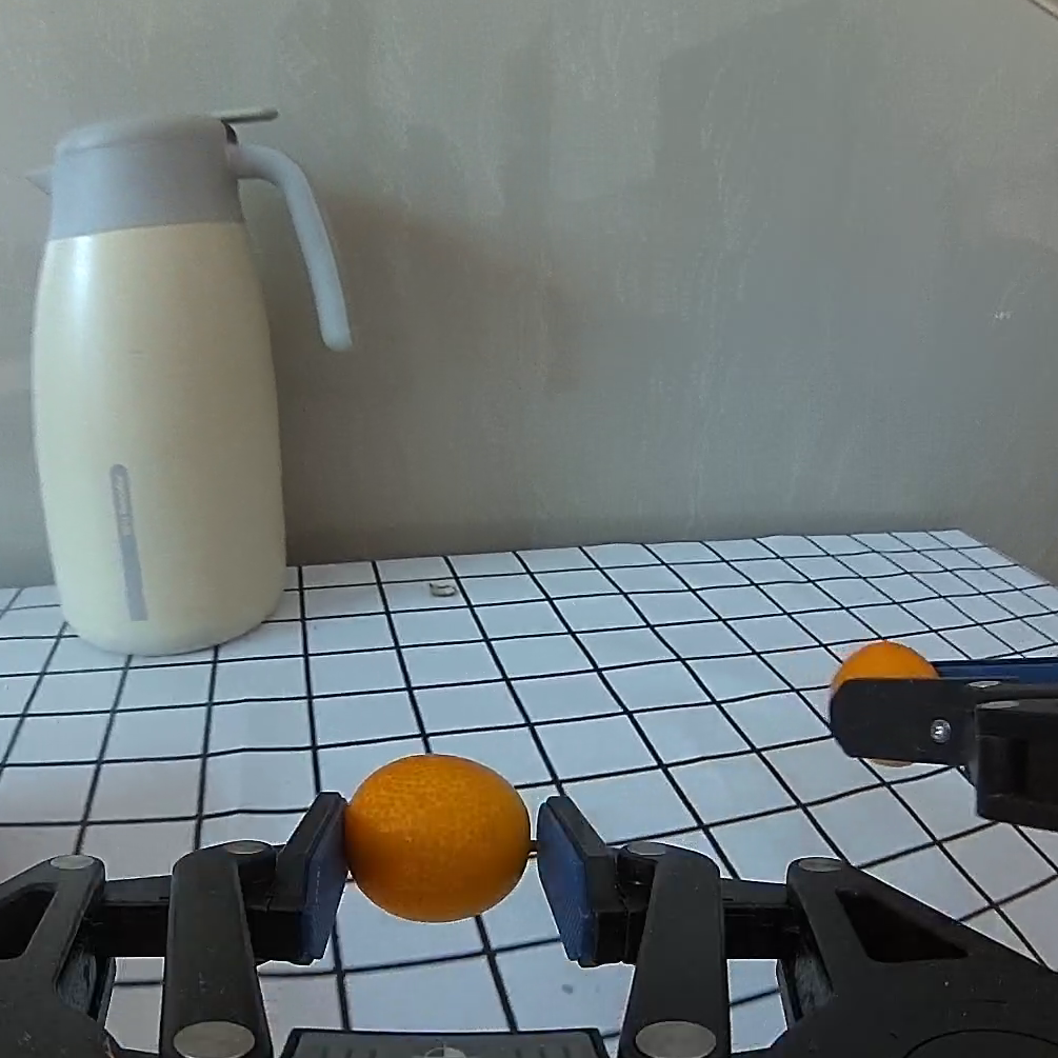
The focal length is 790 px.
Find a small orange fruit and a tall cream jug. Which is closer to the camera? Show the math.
Small orange fruit: at (437, 831), depth ≈ 13.2 cm
Tall cream jug: at (151, 342), depth ≈ 32.6 cm
Depths: 13.2 < 32.6
Closer: small orange fruit
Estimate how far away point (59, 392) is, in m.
0.333
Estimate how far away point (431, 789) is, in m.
0.137
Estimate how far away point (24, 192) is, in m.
0.384
